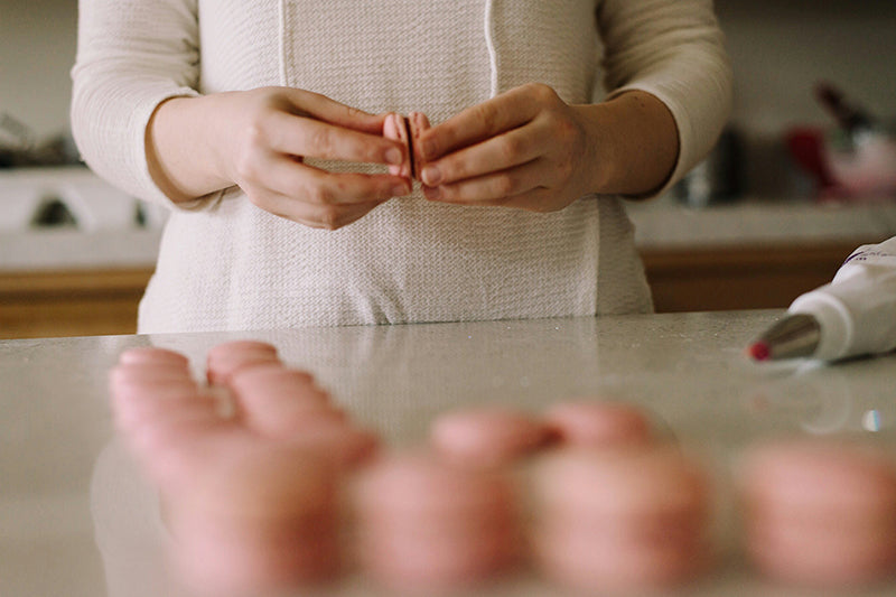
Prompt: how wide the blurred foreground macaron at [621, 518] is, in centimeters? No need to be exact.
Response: Maybe 4 cm.

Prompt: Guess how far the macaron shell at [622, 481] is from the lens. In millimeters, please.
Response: 322 mm or so.

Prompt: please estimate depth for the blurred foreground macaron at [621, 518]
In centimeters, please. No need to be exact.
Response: The blurred foreground macaron at [621, 518] sits about 31 cm away.

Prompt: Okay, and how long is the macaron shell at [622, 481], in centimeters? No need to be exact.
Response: My estimate is 4 cm.

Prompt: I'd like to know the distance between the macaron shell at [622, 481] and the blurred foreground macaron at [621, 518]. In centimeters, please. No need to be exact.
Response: The distance is about 1 cm.

